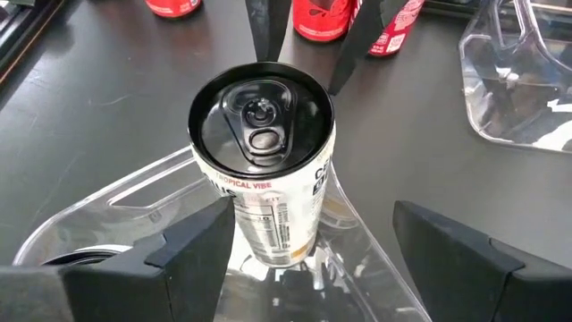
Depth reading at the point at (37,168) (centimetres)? The camera is 24.3 cm from the point at (37,168).
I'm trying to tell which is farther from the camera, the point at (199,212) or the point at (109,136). The point at (109,136) lies farther out.
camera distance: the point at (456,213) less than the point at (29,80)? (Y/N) Y.
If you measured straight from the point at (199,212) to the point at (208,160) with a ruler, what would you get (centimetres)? Roughly 1.7 cm.
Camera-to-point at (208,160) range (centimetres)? That's 9.3 cm.
